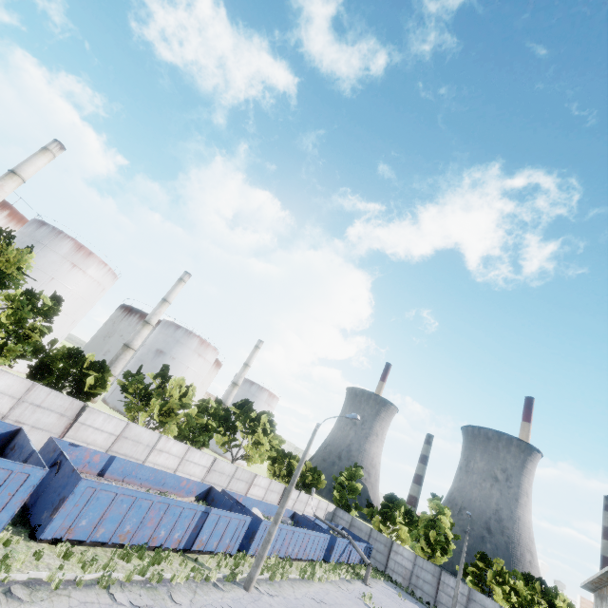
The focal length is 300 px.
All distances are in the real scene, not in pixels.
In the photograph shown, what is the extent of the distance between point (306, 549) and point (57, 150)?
171 feet

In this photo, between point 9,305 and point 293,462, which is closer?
point 9,305

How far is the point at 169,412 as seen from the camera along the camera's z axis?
76.8 feet

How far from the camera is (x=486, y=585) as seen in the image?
34719mm

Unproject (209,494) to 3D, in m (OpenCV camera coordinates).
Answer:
(-6.79, 13.68, 21.83)

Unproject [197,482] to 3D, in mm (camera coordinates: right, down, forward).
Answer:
(-7427, 12378, 21125)

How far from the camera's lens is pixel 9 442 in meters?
13.2

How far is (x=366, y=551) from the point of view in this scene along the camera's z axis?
116 ft

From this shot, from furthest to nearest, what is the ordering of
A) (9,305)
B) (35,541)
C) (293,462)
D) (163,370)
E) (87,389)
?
(293,462), (163,370), (87,389), (9,305), (35,541)

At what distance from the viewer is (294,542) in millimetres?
23688

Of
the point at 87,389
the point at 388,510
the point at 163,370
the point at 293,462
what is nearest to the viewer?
the point at 87,389

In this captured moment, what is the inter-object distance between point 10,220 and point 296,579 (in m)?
84.0

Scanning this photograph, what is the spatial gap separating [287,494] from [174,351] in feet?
144

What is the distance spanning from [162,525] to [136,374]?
1366cm

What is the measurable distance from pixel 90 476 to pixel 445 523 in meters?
42.0

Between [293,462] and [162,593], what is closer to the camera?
[162,593]

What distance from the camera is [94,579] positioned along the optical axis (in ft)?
35.2

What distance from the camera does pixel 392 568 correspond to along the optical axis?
3703 cm

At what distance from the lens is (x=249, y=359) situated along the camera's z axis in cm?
6925

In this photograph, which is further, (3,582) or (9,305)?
(9,305)

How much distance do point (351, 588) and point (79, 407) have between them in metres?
25.5

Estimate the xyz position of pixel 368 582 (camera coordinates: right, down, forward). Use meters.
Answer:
(6.28, 27.30, 29.77)

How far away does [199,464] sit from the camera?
2441 centimetres
